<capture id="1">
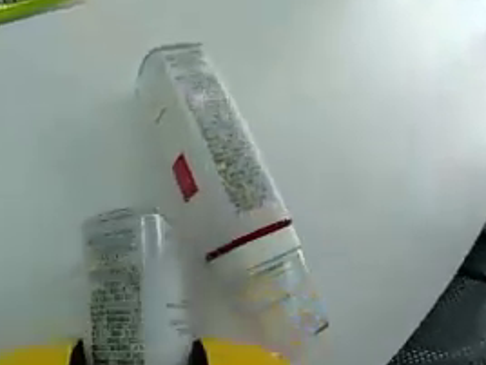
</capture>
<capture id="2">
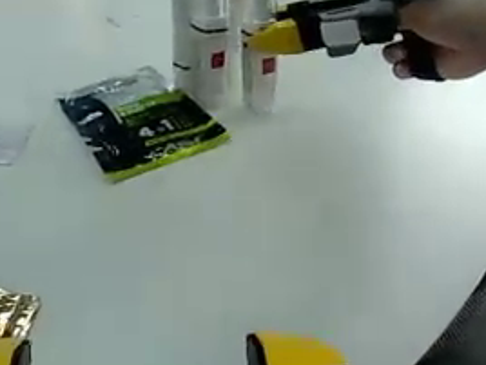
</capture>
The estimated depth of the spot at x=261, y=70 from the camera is 34.1cm.
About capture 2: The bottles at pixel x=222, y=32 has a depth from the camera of 32.9cm.
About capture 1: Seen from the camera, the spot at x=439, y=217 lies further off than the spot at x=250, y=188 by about 8.9cm.
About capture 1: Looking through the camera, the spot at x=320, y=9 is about 25.0cm away.
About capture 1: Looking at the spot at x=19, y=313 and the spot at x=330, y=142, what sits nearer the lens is the spot at x=19, y=313.
